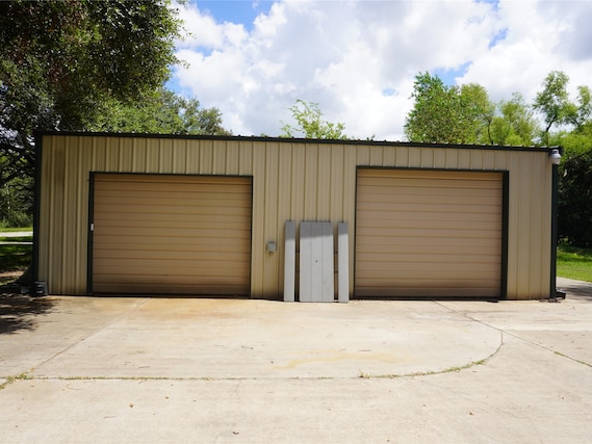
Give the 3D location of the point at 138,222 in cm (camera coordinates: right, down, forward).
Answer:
(-309, 0, 847)

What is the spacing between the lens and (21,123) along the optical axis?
10.8 meters

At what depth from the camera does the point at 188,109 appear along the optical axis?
1297 inches

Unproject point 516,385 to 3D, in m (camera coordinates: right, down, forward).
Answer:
(2.03, 1.51, 4.02)

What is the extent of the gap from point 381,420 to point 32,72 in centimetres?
1002

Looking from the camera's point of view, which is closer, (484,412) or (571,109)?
(484,412)

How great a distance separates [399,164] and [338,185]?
1.28m

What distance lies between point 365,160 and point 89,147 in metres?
5.31

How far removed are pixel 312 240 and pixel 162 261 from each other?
9.73 ft

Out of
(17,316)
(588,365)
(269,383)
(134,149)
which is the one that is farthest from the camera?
(134,149)

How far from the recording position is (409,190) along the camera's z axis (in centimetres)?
875

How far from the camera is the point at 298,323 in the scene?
6310 mm

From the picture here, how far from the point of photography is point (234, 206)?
334 inches

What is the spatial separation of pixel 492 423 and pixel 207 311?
482cm

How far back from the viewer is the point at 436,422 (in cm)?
322

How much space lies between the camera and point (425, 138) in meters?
25.4

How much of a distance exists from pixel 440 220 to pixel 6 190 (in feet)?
49.2

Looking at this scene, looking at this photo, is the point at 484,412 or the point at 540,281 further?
the point at 540,281

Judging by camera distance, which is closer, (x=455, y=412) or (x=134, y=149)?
(x=455, y=412)

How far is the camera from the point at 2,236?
24256mm

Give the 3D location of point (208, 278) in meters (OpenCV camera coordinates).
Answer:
(-1.72, 1.10, 8.48)

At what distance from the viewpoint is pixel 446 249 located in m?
8.76

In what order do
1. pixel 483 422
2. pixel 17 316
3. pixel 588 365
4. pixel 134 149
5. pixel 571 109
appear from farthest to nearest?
pixel 571 109 → pixel 134 149 → pixel 17 316 → pixel 588 365 → pixel 483 422
